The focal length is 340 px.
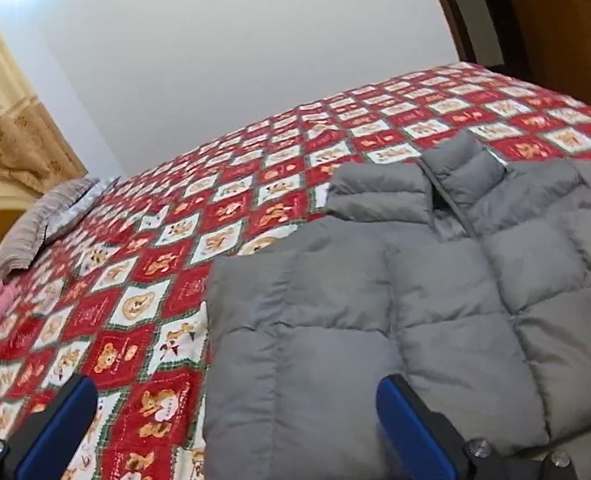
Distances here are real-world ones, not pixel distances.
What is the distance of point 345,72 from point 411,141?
153.5 cm

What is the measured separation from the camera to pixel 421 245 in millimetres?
252

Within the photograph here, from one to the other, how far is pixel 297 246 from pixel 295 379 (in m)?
0.145

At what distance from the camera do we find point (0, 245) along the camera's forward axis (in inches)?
35.10

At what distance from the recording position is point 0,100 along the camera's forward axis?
3.446 ft

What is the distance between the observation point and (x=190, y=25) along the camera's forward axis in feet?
5.259

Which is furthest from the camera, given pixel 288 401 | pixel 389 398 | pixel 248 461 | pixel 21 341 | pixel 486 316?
pixel 21 341

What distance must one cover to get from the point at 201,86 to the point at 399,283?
1939mm

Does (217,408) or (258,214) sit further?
(258,214)

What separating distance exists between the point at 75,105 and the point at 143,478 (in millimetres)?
2243

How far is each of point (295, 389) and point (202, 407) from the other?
10.8 cm

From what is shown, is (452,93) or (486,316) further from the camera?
(452,93)

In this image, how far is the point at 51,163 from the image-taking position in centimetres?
132.0

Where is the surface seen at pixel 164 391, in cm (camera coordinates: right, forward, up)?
(-10.9, 24.9, -12.9)

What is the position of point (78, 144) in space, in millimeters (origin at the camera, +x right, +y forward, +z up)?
(-1246, 1634, 618)

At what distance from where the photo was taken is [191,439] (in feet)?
0.656

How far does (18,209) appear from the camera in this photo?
1.093 m

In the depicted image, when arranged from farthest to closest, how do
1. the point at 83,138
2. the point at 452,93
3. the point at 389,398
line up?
1. the point at 83,138
2. the point at 452,93
3. the point at 389,398

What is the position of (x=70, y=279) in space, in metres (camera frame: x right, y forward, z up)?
(-0.420, 0.527, -0.065)

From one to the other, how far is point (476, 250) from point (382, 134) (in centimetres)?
38.6

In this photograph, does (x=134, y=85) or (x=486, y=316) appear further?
(x=134, y=85)

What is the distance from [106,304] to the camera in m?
0.405

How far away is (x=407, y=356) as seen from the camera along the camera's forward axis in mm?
171
